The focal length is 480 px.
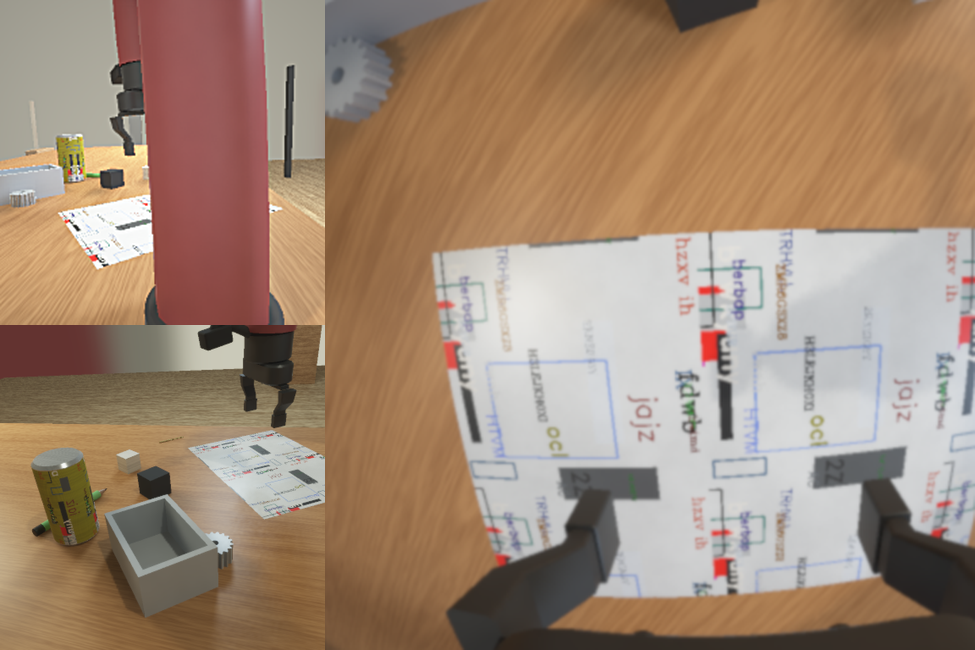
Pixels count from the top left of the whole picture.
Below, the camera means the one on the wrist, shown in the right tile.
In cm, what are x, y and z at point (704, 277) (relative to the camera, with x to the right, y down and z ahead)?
(2.5, -2.2, 21.6)

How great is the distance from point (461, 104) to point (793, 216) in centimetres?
17.1

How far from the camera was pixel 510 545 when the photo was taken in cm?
26.1

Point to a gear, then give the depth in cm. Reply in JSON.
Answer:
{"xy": [357, 82], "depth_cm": 18.8}

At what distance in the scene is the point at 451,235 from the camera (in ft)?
0.734

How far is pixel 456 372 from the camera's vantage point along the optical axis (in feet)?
0.784

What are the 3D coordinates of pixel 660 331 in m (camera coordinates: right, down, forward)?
(0.005, 0.003, 0.224)

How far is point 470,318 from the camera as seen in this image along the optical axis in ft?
0.760

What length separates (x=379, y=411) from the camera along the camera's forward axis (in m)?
0.251

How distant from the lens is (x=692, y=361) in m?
0.225

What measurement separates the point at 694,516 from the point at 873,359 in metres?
0.126

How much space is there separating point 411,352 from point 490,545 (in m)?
0.124

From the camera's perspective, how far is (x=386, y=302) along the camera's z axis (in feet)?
0.772

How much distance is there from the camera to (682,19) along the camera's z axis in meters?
0.177
